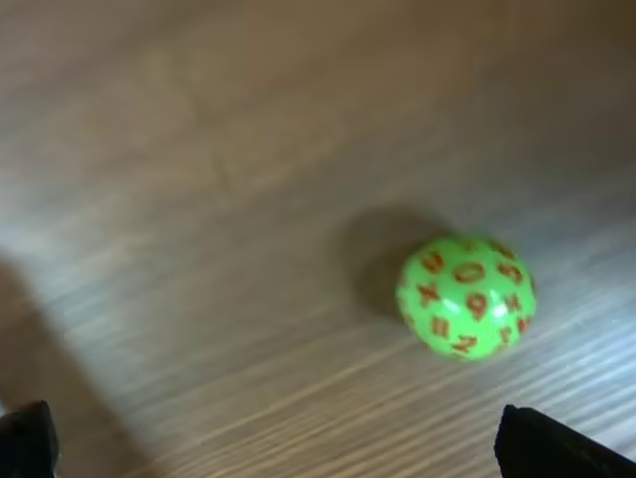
### Wider than 4 centimetres? I mean the green ball at (465,290). (Y/N)
Y

### Camera-to-green ball at (465,290) range?
approx. 21.6 centimetres

